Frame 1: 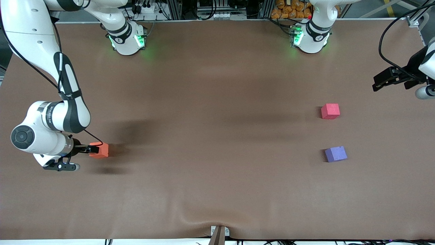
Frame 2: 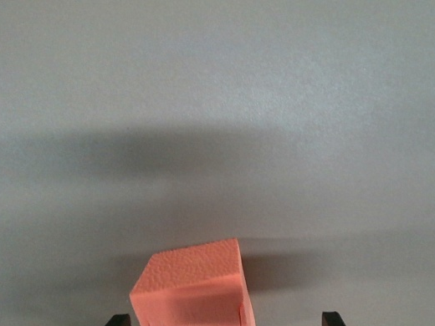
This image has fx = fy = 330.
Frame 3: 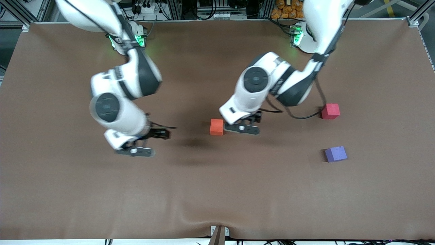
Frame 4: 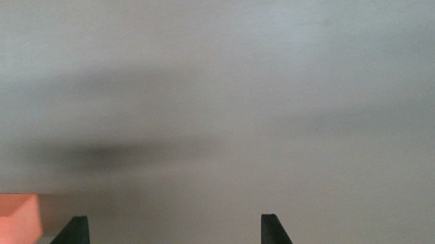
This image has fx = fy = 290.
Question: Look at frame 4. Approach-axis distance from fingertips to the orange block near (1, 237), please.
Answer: Around 128 millimeters forward.

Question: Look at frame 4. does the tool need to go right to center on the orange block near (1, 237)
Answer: No.

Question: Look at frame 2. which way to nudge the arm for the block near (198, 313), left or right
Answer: I'd say left.

